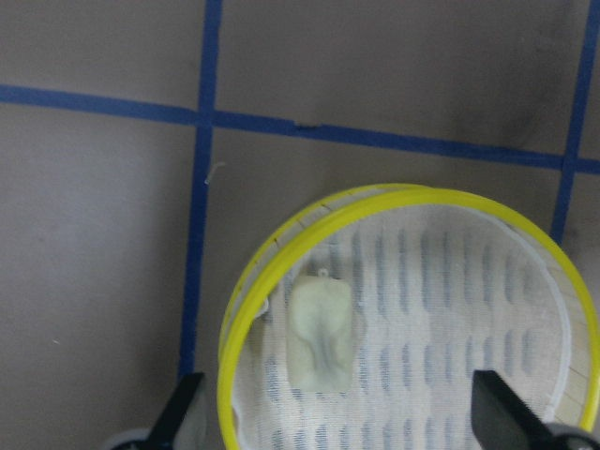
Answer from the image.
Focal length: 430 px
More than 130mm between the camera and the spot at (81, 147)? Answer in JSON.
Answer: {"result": true}
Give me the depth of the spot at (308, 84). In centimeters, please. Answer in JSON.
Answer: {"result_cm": 26.7}
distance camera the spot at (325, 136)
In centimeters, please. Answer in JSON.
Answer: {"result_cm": 27.3}
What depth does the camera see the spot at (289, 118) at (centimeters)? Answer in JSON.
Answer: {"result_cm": 26.9}
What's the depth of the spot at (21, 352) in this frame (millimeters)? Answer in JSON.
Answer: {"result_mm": 270}
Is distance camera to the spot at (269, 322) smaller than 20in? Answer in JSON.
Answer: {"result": true}
